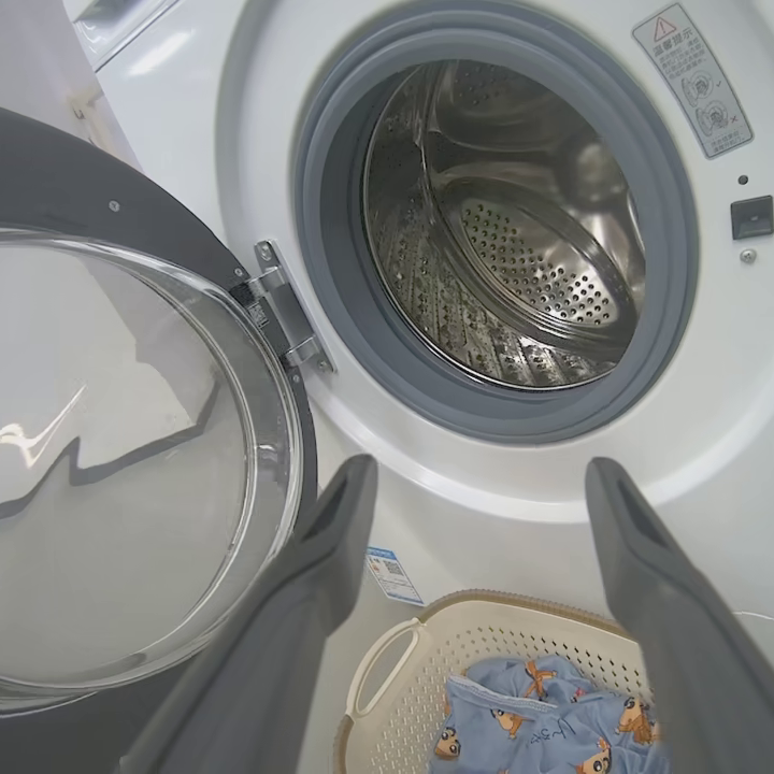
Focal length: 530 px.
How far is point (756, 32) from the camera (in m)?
0.237
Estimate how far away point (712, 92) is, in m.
0.265
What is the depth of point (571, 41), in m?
0.282
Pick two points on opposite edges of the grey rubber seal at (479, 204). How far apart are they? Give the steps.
Real span ≈ 30.9 cm
Opposite edges: (336, 61), (655, 379)
Apparent span = √((655 − 336)² + (379 − 61)²) = 450 px
